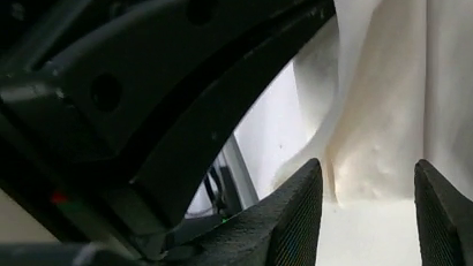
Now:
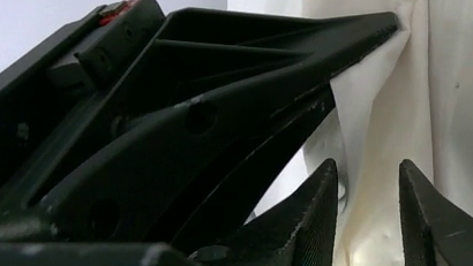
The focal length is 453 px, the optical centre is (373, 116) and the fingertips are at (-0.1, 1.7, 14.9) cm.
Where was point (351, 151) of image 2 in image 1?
[346, 58]
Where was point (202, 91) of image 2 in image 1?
out of view
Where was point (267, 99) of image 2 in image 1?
out of view
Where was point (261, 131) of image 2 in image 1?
[260, 31]
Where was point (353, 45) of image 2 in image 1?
out of view
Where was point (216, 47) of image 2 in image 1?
out of view
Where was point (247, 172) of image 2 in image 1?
[245, 72]
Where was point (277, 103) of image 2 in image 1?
[277, 4]
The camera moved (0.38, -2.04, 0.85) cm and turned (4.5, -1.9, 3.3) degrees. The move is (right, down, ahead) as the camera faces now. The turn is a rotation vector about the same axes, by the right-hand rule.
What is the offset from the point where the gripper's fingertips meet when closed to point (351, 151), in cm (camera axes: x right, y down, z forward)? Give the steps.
Same point in image 1: (346, 58)
Lens distortion: small
Corrected for the turn = (346, 58) rotated by (-4.5, 1.9, -3.3) degrees = (359, 95)
Disparity in y = 95 - 151 = -56 px
Pixels from centre = 95 - 116 = -21 px
Depth = (focal length × move down - pixels from centre × move ahead) / disparity = (453 × (-2.04) - (-21) × 0.85) / (-56) = (-924.12 - (-17.85)) / (-56) = -906.27 / (-56) = 16.2 cm
Right of the camera = (x - centre x) × depth / focal length = (351 - 373) × 16.2 / 453 = -0.8 cm
Down from the camera = (y - centre y) × depth / focal length = (151 - 116) × 16.2 / 453 = 1.3 cm
From the fingertips = (right, down, depth) - fingertips = (-0.8, 1.3, 16.2) - (-0.1, 1.7, 14.9) = (-0.7, -0.4, 1.3) cm
Would the fingertips close on that exact spot? maybe
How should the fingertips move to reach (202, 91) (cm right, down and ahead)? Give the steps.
Same point in image 1: out of view, so can't triangulate
Depth by eye ≈ 14.8 cm
Right of the camera = (x - centre x) × depth / focal length = (202 - 373) × 14.8 / 453 = -5.6 cm
Down from the camera = (y - centre y) × depth / focal length = (91 - 116) × 14.8 / 453 = -0.8 cm
From the fingertips = (right, down, depth) - fingertips = (-5.6, -0.8, 14.8) - (-0.1, 1.7, 14.9) = (-5.5, -2.5, -0.1) cm
Would the fingertips close on that exact spot? no
